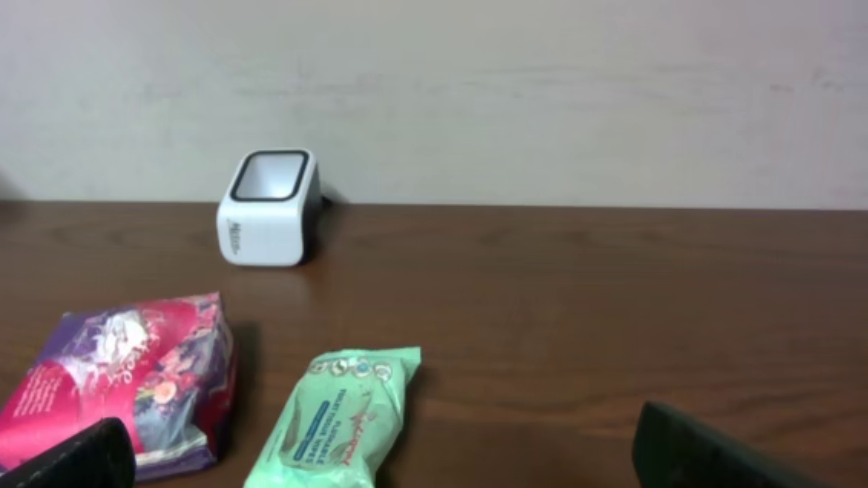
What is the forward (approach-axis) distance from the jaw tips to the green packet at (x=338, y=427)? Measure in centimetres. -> Roughly 14.7 cm
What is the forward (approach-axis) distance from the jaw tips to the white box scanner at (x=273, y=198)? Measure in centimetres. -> Roughly 39.6 cm
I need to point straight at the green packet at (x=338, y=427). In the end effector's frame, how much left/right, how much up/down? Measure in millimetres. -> 20 mm to the left; 124 mm down
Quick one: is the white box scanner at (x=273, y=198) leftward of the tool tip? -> Yep
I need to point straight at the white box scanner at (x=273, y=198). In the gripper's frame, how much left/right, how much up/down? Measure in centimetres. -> 9.9 cm to the left; 6.2 cm down
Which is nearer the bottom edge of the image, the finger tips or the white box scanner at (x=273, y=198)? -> The finger tips
